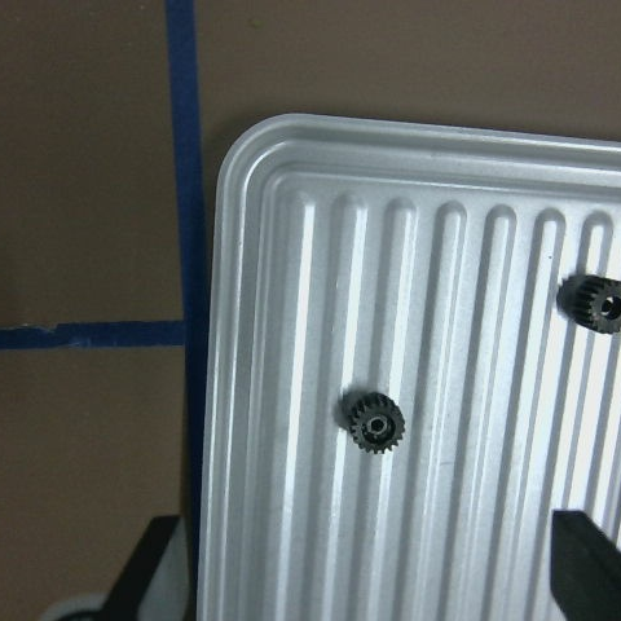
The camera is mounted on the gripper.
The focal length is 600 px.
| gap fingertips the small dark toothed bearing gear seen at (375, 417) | 75 mm |
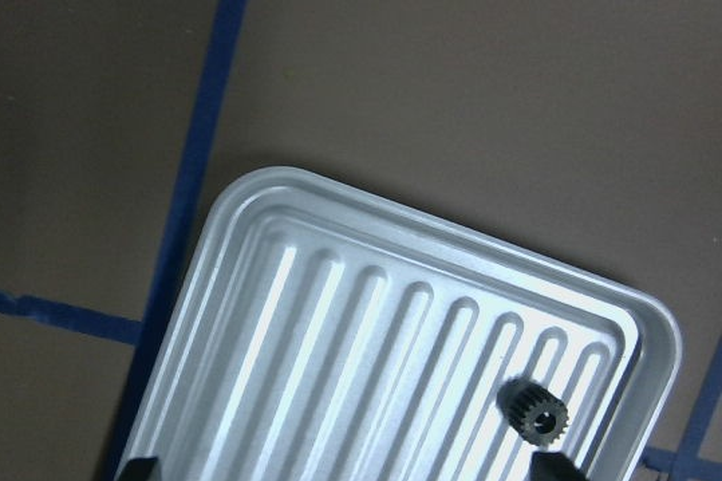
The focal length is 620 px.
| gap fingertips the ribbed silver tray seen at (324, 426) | 94 mm |
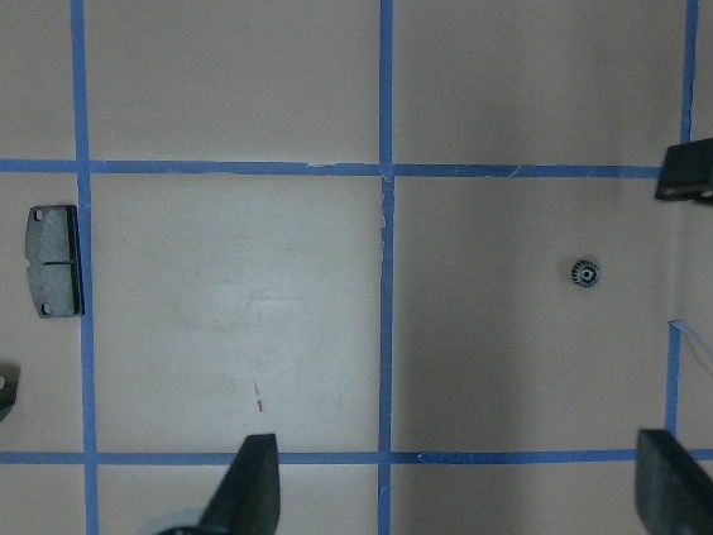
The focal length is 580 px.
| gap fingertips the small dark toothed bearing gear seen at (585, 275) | 347 mm |
